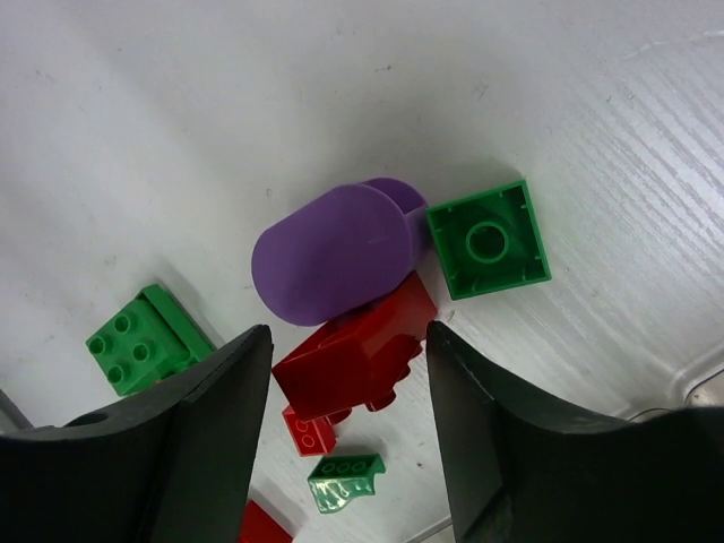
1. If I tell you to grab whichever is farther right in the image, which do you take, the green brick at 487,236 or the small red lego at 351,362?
the green brick
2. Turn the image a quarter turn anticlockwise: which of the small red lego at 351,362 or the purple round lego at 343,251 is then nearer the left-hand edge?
the purple round lego
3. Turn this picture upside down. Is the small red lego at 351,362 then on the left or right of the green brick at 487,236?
right
